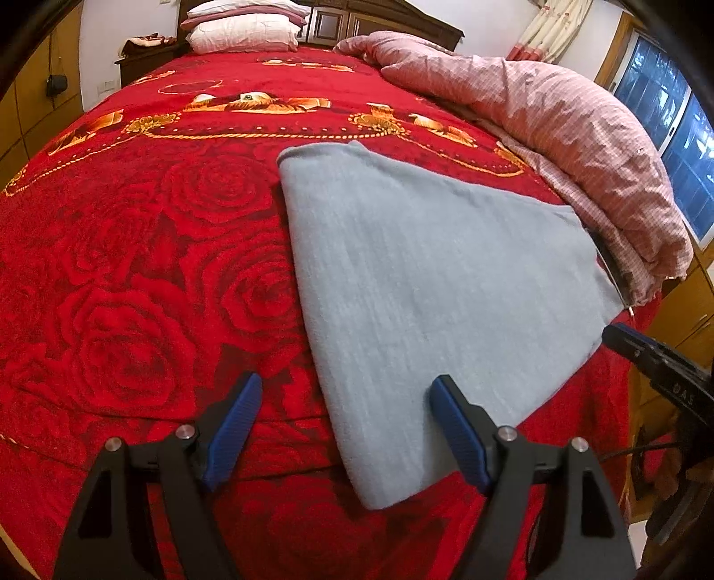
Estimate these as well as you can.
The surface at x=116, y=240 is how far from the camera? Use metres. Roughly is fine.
0.12 m
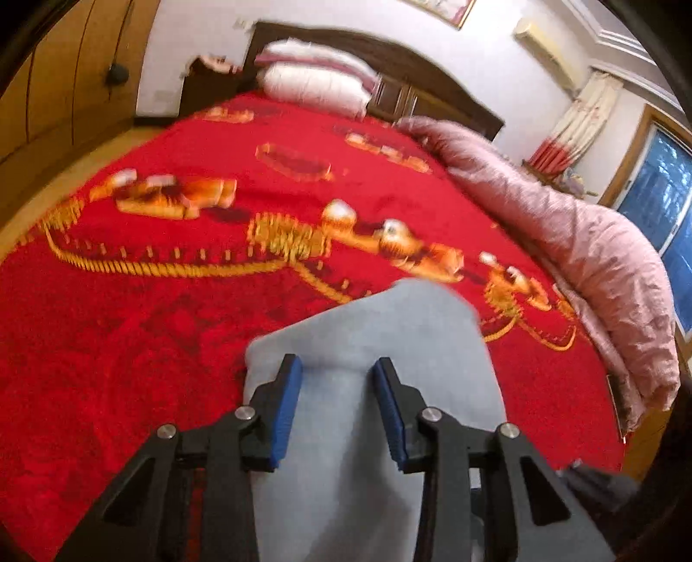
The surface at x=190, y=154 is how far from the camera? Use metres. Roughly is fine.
0.34 m
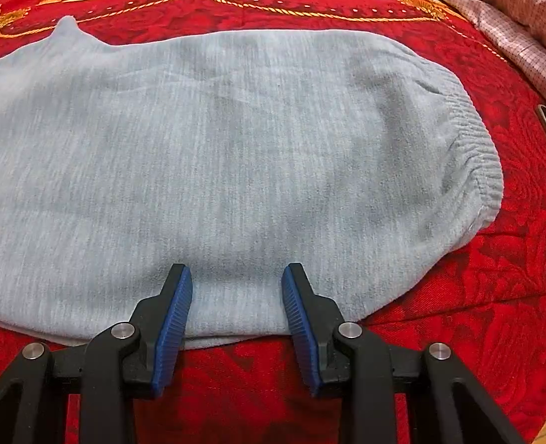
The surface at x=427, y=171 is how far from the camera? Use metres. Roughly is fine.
0.12 m
